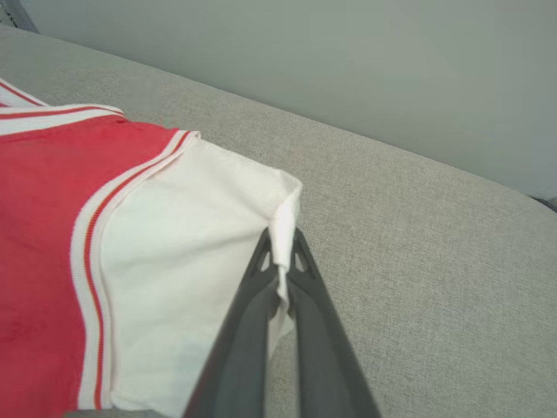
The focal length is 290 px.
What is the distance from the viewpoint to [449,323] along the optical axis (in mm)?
226

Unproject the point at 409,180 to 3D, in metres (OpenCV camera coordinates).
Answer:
(0.134, -0.029, 0.293)

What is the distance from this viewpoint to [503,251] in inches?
10.49

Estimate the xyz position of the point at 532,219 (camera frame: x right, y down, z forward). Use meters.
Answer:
(0.266, 0.011, 0.298)

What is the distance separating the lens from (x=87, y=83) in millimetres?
293

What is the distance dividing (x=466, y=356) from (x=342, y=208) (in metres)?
0.15

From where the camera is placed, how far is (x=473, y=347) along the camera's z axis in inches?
8.69

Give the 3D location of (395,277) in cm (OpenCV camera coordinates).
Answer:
(9.6, 5.6, 23.6)

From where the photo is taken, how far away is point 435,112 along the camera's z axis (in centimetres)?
43.1

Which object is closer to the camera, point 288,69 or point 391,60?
point 391,60

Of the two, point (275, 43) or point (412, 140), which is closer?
point (275, 43)

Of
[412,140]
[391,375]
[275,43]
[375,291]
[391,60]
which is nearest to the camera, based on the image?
[391,375]

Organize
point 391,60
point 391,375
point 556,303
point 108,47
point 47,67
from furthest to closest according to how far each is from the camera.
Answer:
1. point 108,47
2. point 391,60
3. point 47,67
4. point 556,303
5. point 391,375

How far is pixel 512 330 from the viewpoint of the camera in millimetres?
233

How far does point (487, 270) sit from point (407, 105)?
0.28 meters

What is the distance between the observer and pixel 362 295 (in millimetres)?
224

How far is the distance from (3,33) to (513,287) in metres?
0.62

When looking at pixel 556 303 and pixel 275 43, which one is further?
pixel 275 43

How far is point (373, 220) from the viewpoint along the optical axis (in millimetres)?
258

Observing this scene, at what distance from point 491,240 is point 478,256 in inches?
1.09

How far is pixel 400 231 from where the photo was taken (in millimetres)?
257

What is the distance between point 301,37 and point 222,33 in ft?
0.45

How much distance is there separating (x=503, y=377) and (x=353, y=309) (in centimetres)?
12.7
